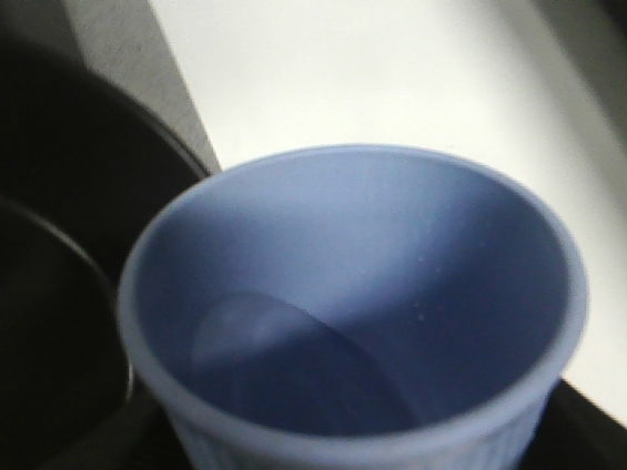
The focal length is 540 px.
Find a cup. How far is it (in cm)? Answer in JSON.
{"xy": [351, 320], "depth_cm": 13.6}
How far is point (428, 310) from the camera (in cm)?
12.9
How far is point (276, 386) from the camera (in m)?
0.126
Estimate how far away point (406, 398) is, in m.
0.144
